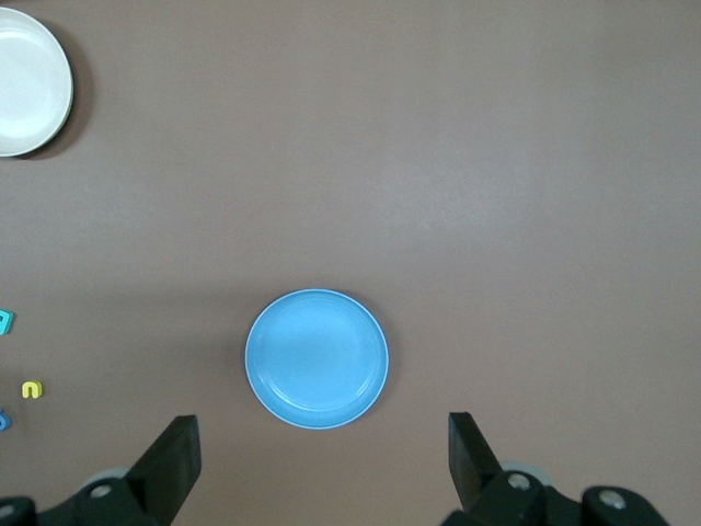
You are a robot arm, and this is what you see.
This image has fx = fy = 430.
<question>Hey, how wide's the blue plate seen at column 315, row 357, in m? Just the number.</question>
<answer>0.20</answer>
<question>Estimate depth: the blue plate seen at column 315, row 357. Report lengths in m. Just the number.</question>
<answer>0.60</answer>
